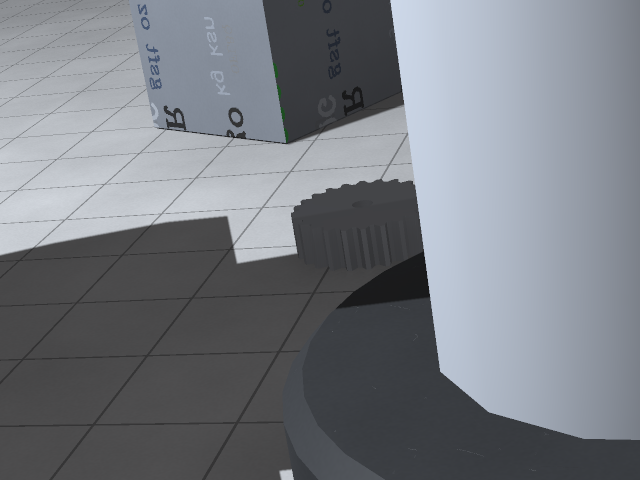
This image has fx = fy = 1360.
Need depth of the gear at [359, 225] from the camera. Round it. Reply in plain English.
Close to 0.36 metres.
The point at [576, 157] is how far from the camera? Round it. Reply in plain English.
Roughly 0.18 metres.
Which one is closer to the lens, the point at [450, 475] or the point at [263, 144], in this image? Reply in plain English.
It looks like the point at [450, 475] is nearer.
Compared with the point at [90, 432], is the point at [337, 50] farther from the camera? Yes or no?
yes
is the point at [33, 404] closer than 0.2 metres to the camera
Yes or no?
no
